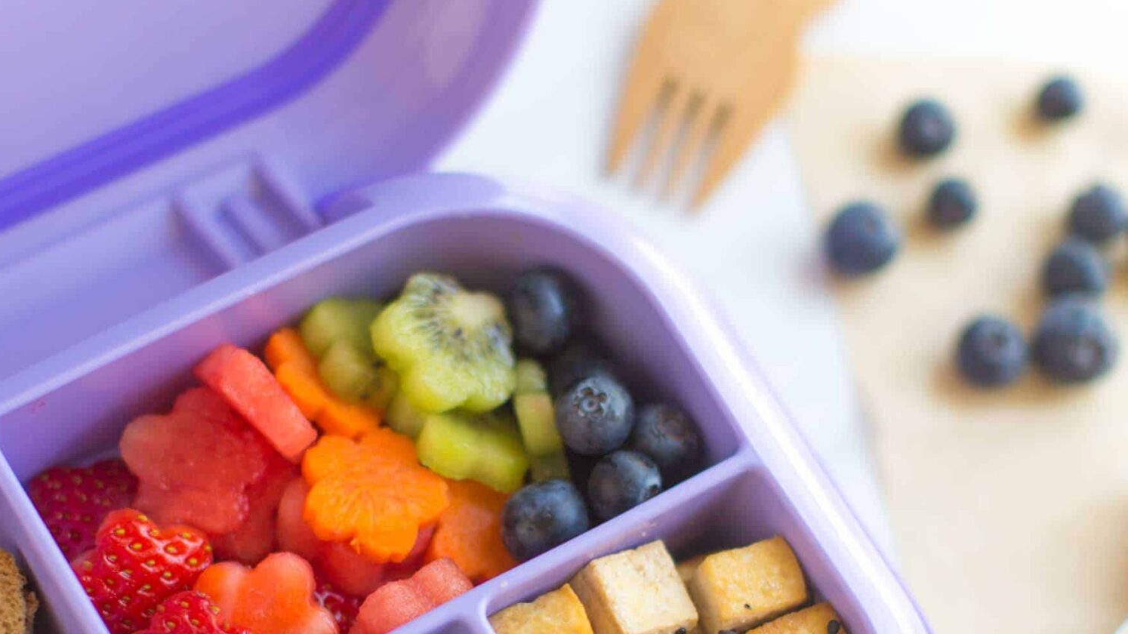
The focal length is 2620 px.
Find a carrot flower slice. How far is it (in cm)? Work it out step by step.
Location: (371, 493)
Edges: (301, 464), (435, 518)
Size in pixels = √((435 - 301)² + (518 - 464)²) = 144 px
Actual size ≈ 2.3 cm
Depth = focal length × actual size / size in pixels = 2620 × 2.3 / 144 = 41.8 cm
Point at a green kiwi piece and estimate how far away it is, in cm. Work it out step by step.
Location: (446, 346)
Edges: (398, 296), (503, 402)
Size in pixels = √((503 - 398)² + (402 - 296)²) = 149 px
Actual size ≈ 2.4 cm
Depth = focal length × actual size / size in pixels = 2620 × 2.4 / 149 = 42.2 cm
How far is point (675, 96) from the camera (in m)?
0.487
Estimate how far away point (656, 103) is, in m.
0.488
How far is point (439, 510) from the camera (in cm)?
42.4
